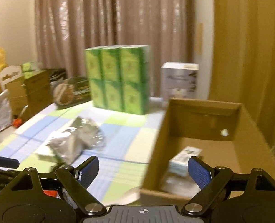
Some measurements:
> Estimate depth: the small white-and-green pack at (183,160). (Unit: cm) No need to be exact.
Approx. 33 cm.
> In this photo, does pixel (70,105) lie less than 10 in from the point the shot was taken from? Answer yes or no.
No.
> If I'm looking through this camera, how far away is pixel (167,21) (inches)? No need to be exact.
Approx. 53 in.
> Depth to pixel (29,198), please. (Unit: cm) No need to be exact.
Approx. 5 cm.
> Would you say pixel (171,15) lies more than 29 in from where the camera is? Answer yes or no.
Yes.
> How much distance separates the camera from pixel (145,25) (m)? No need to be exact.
Approx. 1.42 m.
